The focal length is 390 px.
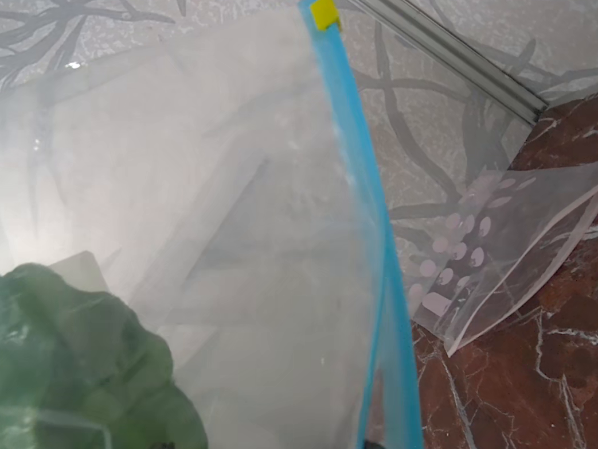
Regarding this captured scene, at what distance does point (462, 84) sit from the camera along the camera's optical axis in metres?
0.706

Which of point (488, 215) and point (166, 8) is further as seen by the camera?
point (166, 8)

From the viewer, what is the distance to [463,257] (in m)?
0.561

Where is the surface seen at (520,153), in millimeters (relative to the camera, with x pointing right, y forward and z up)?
(335, 632, 100)

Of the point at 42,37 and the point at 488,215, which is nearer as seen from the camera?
the point at 488,215

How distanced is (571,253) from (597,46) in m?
0.281

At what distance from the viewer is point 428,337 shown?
559 mm

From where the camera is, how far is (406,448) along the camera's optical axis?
0.344ft

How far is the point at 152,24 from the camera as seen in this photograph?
65.6cm

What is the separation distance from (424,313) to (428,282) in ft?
0.170

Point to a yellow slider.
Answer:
(324, 14)

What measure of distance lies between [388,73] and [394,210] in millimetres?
222

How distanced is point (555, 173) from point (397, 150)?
250 mm

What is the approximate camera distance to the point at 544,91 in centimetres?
66.5

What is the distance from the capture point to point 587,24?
0.517m

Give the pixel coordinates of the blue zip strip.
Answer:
(369, 176)

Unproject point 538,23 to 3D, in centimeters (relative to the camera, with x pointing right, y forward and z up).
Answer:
(31.4, 55.8, 24.8)

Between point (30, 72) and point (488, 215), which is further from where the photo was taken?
point (30, 72)

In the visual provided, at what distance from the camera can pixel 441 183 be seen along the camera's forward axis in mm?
715

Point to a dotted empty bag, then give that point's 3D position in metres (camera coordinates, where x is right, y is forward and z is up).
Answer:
(516, 243), at (0.246, 0.468, -0.021)
